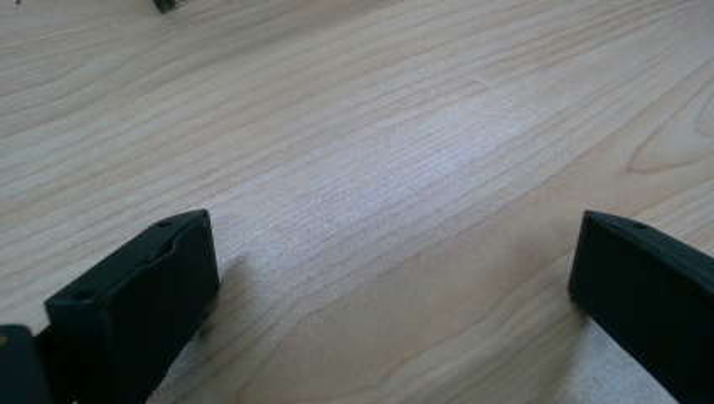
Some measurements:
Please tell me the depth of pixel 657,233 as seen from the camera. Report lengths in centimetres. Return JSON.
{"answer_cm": 6.9}
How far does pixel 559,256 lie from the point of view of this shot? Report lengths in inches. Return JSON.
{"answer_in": 4.0}
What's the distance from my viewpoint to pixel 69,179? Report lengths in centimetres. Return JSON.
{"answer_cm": 11.1}
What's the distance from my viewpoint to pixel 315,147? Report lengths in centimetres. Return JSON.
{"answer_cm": 11.6}
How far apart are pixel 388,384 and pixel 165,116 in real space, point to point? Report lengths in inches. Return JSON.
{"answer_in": 4.2}
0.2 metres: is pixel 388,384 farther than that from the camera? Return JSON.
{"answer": false}
